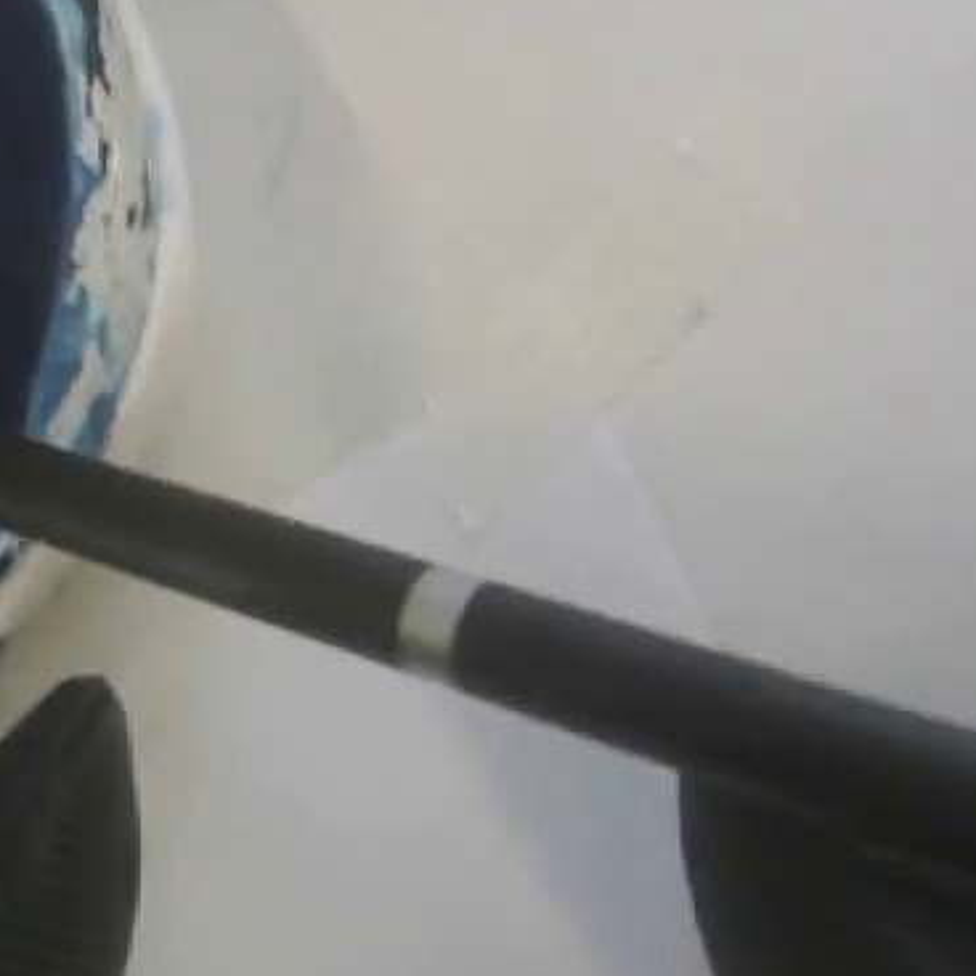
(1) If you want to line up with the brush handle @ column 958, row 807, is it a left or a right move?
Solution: right
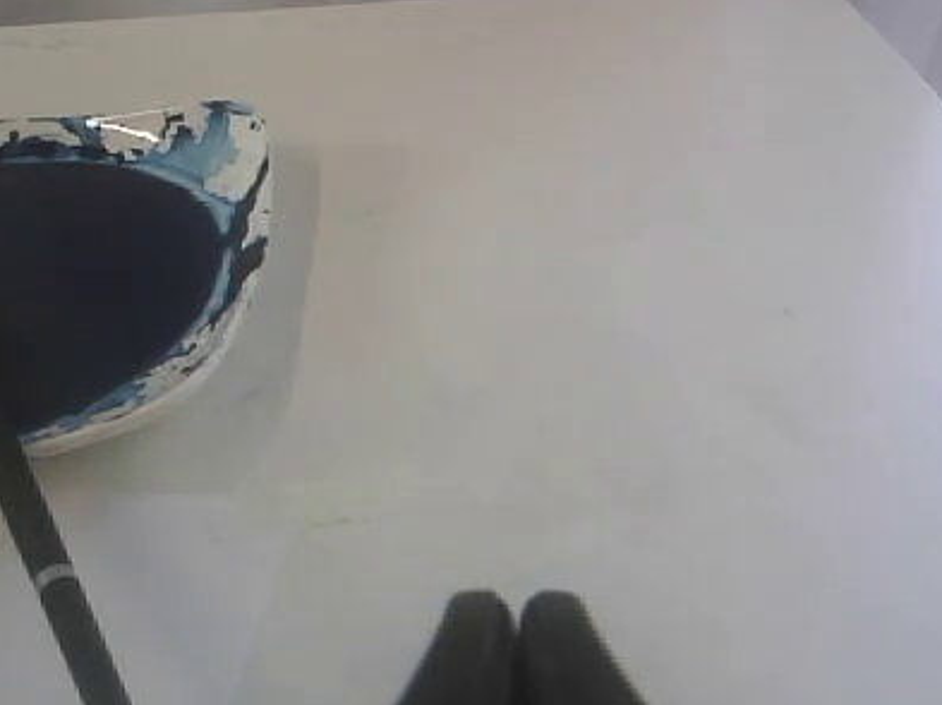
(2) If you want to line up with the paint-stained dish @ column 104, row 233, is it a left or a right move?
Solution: left
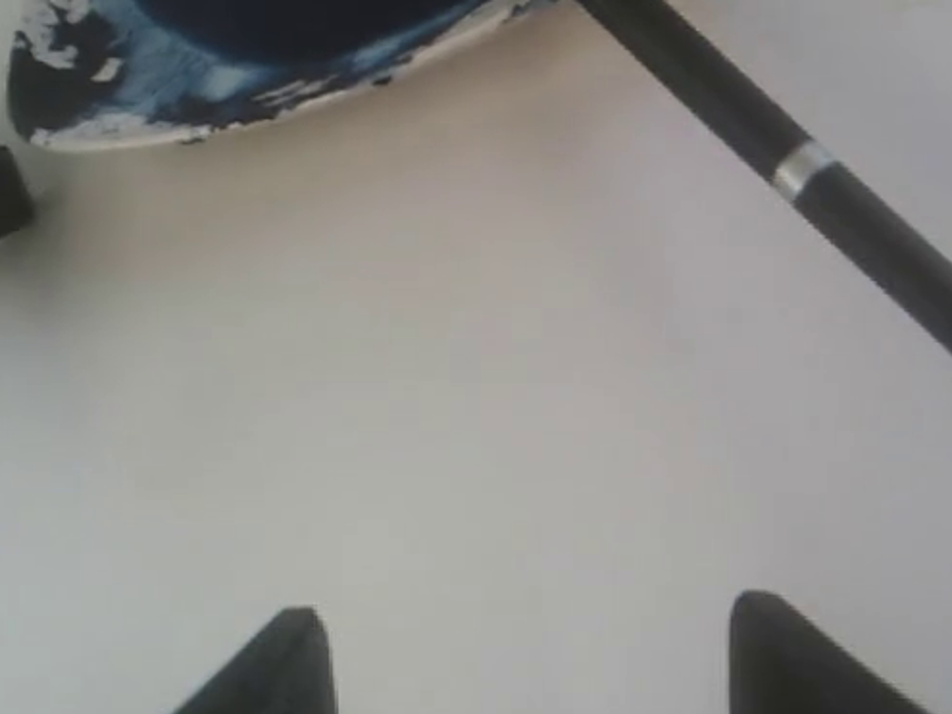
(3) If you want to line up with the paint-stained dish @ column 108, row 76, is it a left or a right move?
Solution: left
